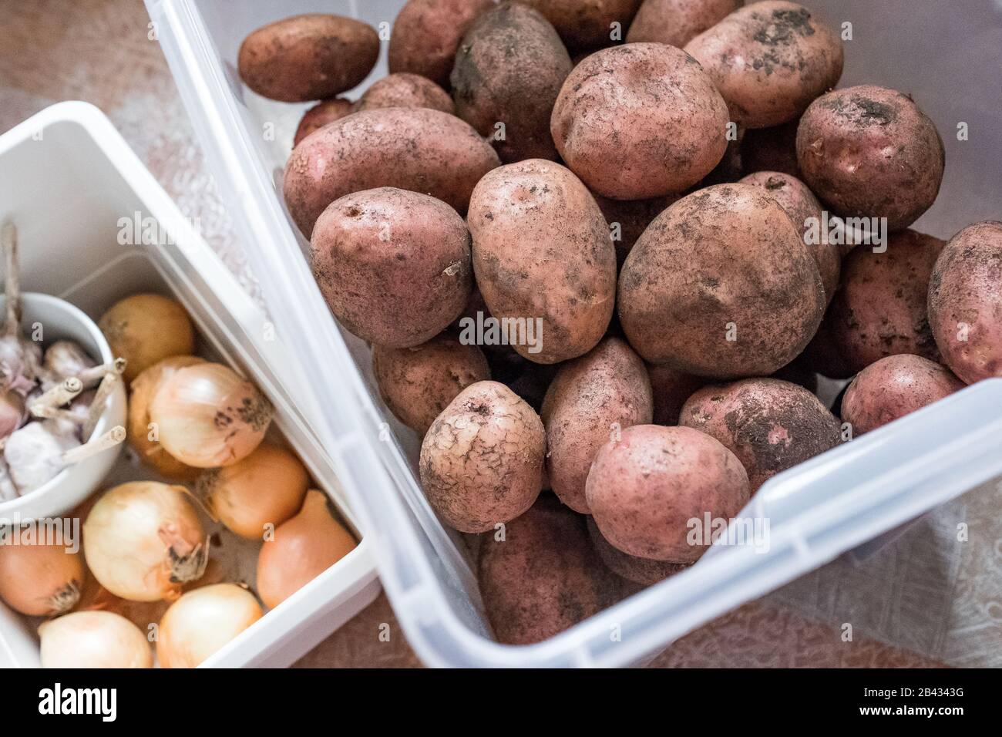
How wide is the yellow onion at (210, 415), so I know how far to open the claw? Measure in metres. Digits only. 0.058
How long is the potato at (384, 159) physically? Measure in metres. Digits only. 0.105
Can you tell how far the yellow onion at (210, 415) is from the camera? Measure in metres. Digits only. 0.701
